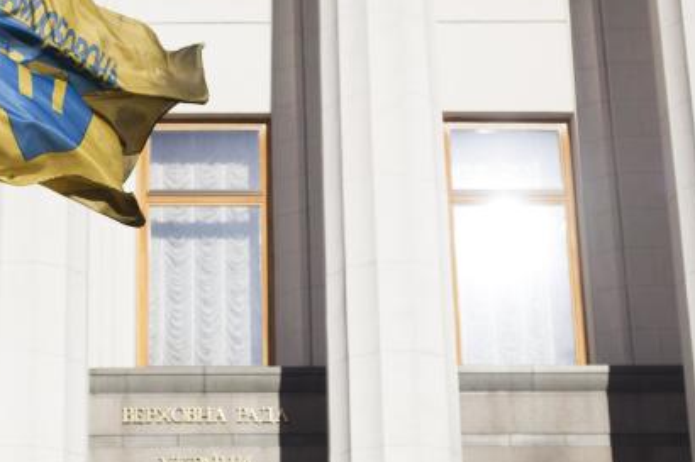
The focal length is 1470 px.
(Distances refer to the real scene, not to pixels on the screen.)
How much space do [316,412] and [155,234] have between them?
8.89 ft

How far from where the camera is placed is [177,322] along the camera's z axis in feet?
50.6

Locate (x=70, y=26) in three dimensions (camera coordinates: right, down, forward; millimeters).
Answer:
(-1839, -1365, 9735)

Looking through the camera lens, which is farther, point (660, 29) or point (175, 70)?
point (660, 29)

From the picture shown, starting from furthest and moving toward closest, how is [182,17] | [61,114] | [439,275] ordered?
1. [182,17]
2. [439,275]
3. [61,114]

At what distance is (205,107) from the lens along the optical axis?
52.1ft

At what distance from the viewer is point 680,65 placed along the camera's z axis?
48.5 ft

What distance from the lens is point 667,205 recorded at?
1590 centimetres

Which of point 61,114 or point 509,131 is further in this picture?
point 509,131

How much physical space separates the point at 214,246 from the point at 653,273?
4.62m

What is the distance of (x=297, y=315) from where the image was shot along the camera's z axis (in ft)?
50.3

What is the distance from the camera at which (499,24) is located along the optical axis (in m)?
16.7

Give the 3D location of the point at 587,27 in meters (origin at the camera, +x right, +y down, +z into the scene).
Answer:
(2.61, -2.22, 16.74)

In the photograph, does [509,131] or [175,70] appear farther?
[509,131]

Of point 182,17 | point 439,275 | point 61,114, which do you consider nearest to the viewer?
point 61,114

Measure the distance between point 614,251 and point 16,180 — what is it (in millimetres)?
8400

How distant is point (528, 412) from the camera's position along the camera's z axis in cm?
1505

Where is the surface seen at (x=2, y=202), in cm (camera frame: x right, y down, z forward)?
(-319, -28, 1342)

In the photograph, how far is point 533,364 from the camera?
15.5 m

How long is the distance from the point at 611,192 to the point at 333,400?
4362 millimetres

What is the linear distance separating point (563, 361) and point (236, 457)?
3.70 m

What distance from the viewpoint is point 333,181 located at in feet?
45.9

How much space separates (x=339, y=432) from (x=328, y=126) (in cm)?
300
